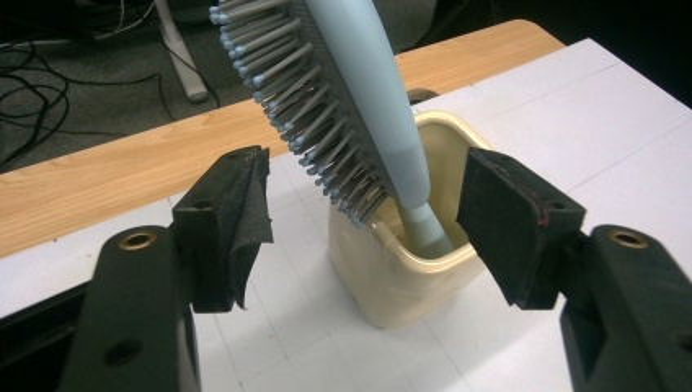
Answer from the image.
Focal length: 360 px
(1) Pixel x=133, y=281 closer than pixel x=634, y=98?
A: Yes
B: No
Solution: A: Yes
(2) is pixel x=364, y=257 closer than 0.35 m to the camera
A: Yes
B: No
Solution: A: Yes
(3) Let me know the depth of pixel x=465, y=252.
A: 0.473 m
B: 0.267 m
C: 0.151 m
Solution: C: 0.151 m
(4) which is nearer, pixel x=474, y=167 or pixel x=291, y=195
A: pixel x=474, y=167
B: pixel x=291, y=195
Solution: A: pixel x=474, y=167
